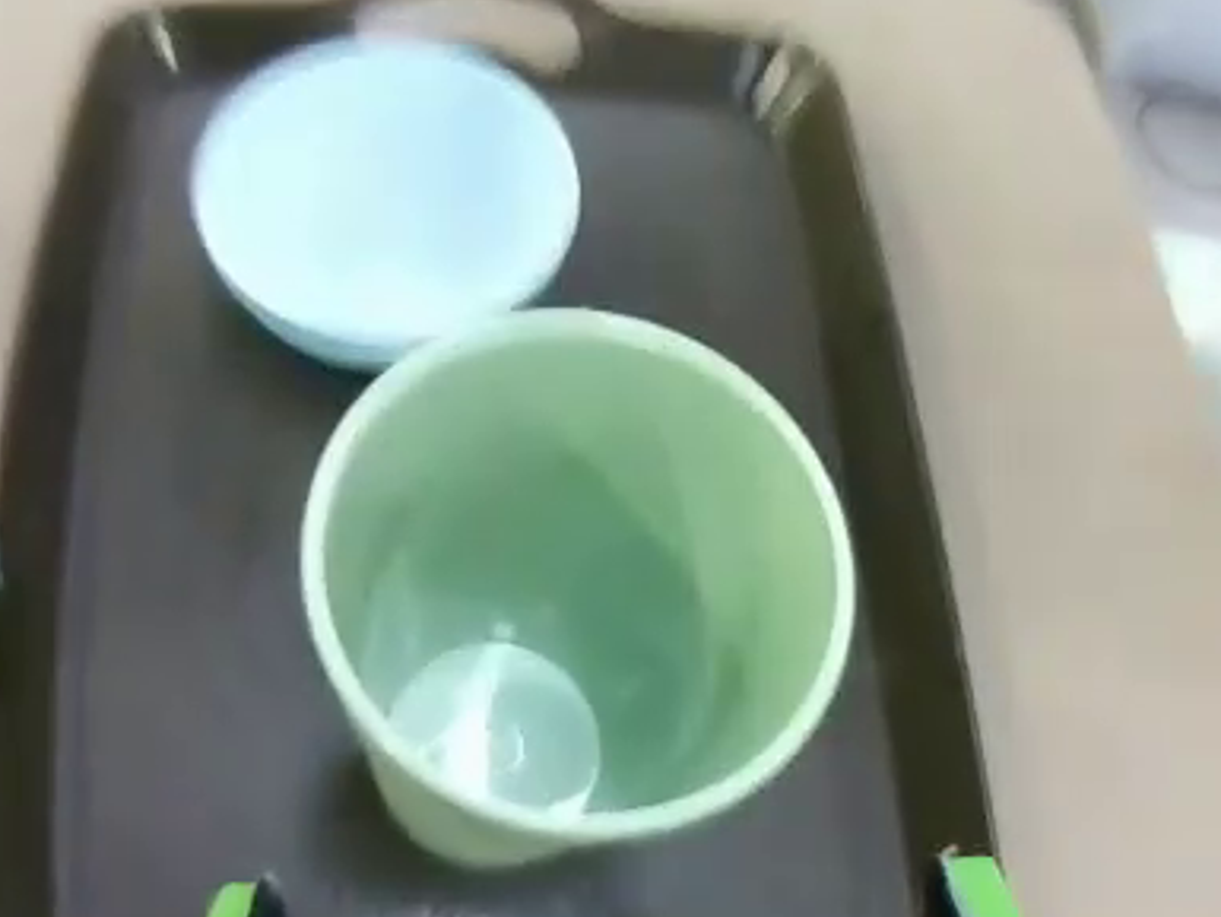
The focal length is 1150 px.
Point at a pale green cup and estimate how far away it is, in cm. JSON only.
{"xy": [578, 588], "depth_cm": 29.6}
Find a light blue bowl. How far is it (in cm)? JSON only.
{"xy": [388, 191], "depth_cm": 35.3}
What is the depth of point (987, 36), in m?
0.511
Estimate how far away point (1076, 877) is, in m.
0.362
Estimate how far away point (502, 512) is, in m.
0.255
